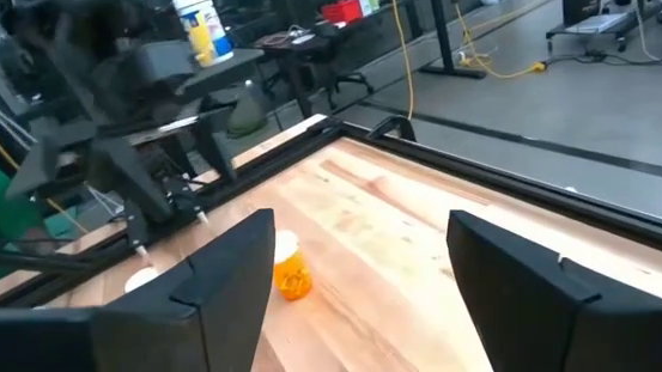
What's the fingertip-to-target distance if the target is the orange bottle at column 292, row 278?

333 mm.

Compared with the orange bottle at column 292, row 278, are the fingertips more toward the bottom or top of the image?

Top.

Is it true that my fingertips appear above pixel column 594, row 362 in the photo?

Yes.

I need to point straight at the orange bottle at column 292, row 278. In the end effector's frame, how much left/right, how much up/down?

52 mm left, 214 mm down.

